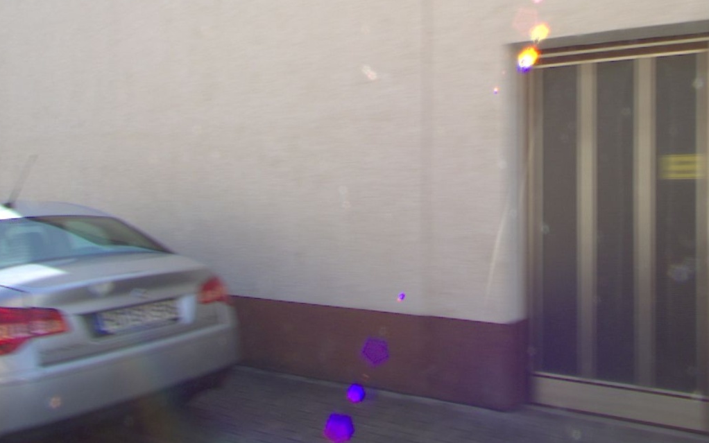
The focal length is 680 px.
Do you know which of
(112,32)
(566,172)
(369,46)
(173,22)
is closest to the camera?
(566,172)

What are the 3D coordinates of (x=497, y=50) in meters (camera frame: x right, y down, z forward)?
(0.99, -1.14, 4.60)

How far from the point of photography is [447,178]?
16.0 ft

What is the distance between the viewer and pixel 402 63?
5.08 metres

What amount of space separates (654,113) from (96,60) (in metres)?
5.67

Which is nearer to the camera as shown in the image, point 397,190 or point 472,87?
point 472,87

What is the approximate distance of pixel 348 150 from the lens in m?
5.40

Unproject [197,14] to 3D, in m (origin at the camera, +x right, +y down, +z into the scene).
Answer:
(-1.43, -1.84, 6.44)

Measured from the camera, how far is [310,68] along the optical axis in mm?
5618

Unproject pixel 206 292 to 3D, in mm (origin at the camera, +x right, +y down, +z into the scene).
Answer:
(-890, 412, 4341)

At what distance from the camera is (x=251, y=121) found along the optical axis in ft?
19.9

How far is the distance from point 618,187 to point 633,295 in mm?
693

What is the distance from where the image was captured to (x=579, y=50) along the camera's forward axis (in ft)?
14.6

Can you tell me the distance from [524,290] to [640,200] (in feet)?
3.47

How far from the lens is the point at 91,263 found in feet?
13.9

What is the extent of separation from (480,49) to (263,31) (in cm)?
207

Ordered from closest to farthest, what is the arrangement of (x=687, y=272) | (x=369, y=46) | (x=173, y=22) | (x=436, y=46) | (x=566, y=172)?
(x=687, y=272), (x=566, y=172), (x=436, y=46), (x=369, y=46), (x=173, y=22)

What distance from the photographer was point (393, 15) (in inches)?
201

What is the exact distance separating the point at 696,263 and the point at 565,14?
1.76 m

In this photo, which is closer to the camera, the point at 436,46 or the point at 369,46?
the point at 436,46

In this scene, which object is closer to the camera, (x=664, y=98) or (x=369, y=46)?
(x=664, y=98)

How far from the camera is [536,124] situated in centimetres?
470

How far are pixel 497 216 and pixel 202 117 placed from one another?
3105mm
